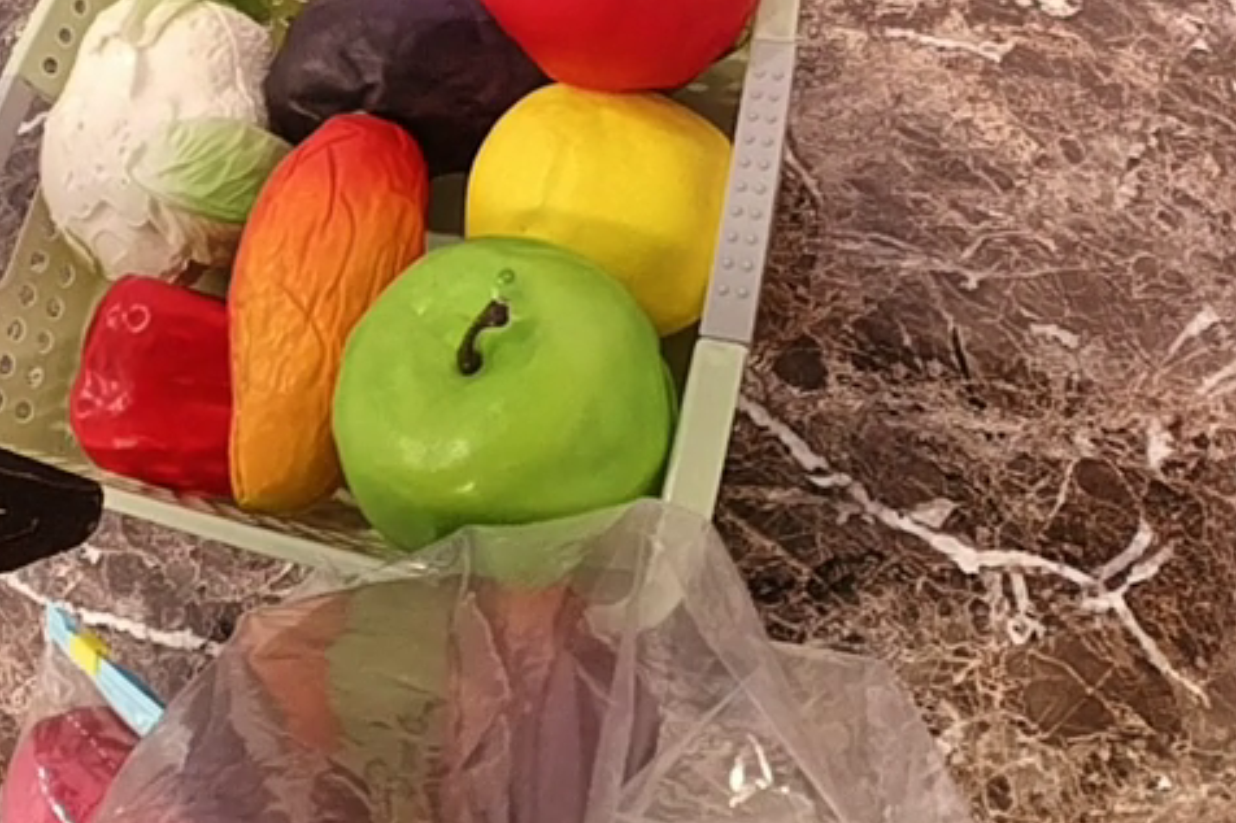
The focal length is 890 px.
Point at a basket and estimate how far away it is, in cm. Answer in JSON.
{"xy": [6, 299], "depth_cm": 29.5}
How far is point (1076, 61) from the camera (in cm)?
26.3
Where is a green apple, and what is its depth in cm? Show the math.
Pixel: (502, 398)
Endpoints: (336, 417), (659, 348)
Span in the image = sqrt((659 - 336)^2 + (417 - 348)^2) = 330 px
True span ≈ 6.9 cm
Distance from the camera = focal length * true span / span in the image = 890 * 6.9 / 330 = 18.6 cm
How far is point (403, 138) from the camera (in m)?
0.236
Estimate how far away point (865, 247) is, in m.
0.267
